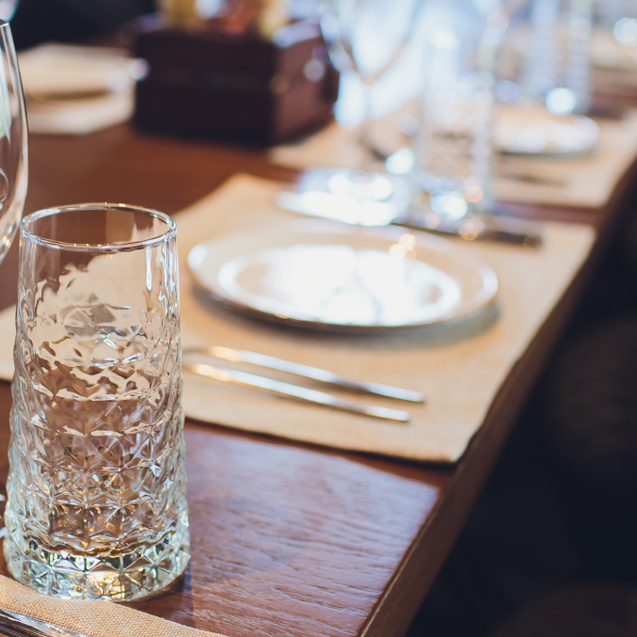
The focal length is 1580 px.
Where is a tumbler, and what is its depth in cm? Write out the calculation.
Pixel: (99, 406)
Edge pixels: (95, 595), (99, 203)
Apparent span = sqrt((99 - 95)^2 + (595 - 203)^2) = 392 px
Physical span ≈ 15.7 cm
Depth = focal length * physical span / apparent span = 1580 * 15.7 / 392 = 63.3 cm
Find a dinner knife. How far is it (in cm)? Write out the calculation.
Pixel: (411, 218)
Edge pixels: (276, 199), (539, 236)
Apparent span = sqrt((539 - 276)^2 + (236 - 199)^2) = 266 px
Physical span ≈ 17.8 cm
Depth = focal length * physical span / apparent span = 1580 * 17.8 / 266 = 105.7 cm
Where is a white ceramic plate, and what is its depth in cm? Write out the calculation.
Pixel: (343, 277)
Edge pixels: (188, 263), (494, 286)
Apparent span = sqrt((494 - 188)^2 + (286 - 263)^2) = 307 px
Physical span ≈ 17.7 cm
Depth = focal length * physical span / apparent span = 1580 * 17.7 / 307 = 91.1 cm
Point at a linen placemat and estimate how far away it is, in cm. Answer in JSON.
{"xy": [378, 359], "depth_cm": 82.8}
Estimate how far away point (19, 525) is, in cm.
64.5
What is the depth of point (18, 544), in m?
0.65
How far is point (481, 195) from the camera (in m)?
1.11
